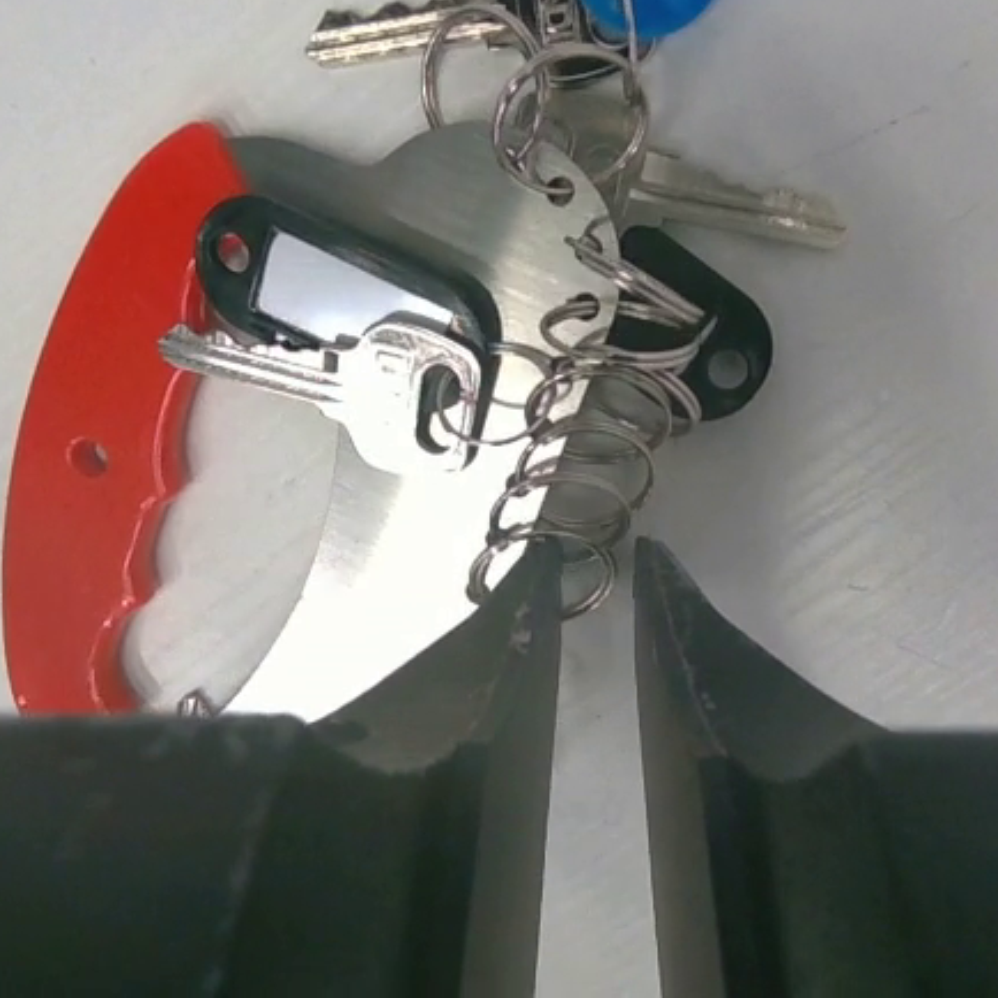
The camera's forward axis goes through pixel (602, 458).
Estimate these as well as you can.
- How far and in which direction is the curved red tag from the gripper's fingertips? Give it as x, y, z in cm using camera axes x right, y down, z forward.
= (-8.6, -1.7, 0.6)
